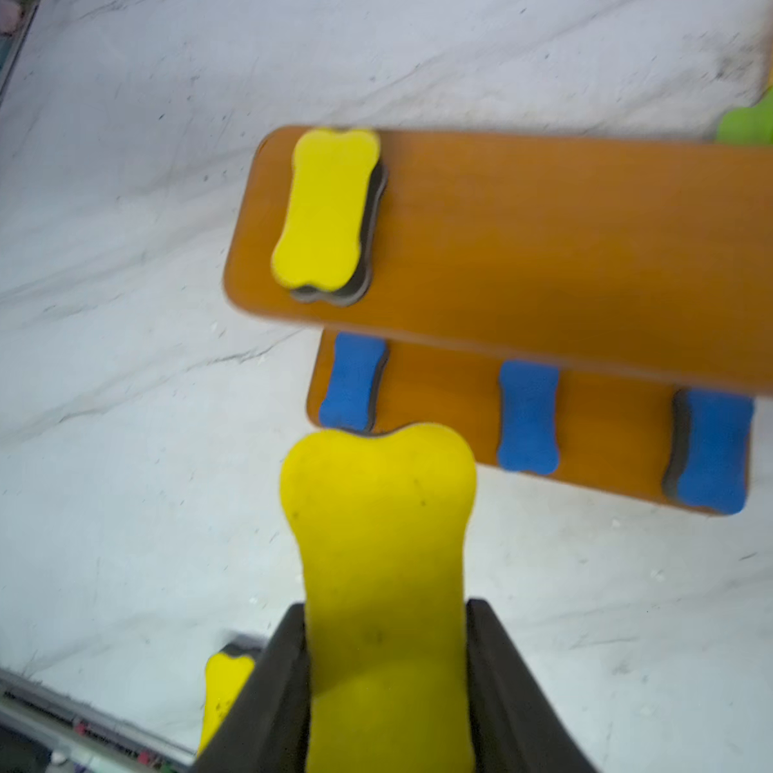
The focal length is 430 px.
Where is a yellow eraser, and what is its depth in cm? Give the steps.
Pixel: (317, 253)
Edge pixels: (312, 287), (339, 131)
Size in pixels = √((339 - 312)² + (287 - 131)²) = 158 px
Actual size ≈ 6.9 cm
Depth = focal length · actual size / size in pixels = 430 · 6.9 / 158 = 18.8 cm
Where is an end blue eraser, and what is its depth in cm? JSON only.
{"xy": [712, 417], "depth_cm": 25.9}
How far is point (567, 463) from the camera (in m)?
0.292
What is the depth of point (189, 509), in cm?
34.9
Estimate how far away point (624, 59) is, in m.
0.352
